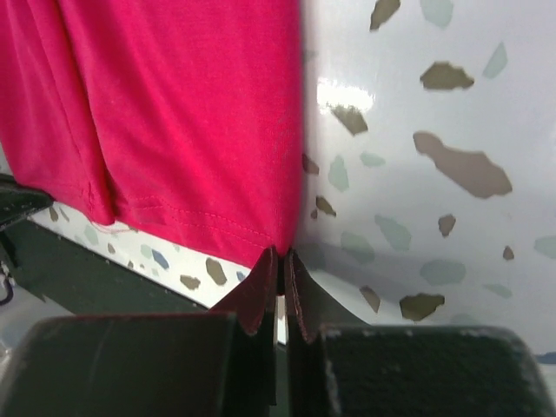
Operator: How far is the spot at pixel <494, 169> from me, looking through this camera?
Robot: 97 mm
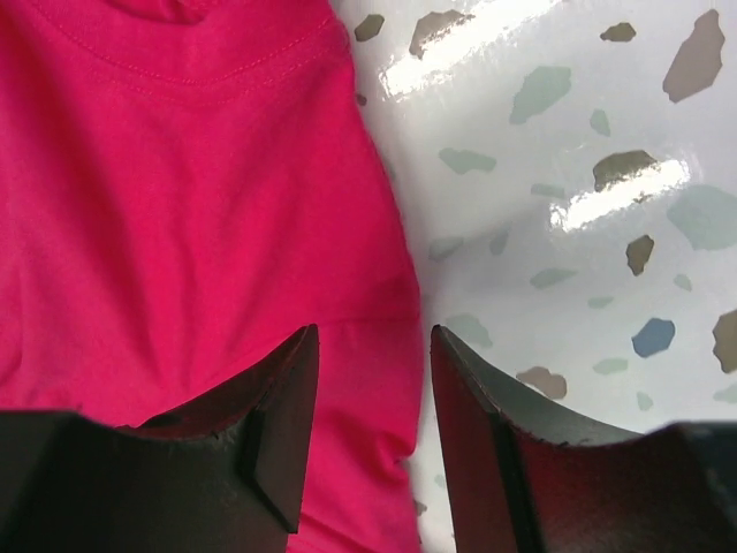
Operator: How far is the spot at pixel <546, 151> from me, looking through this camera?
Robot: 143 mm
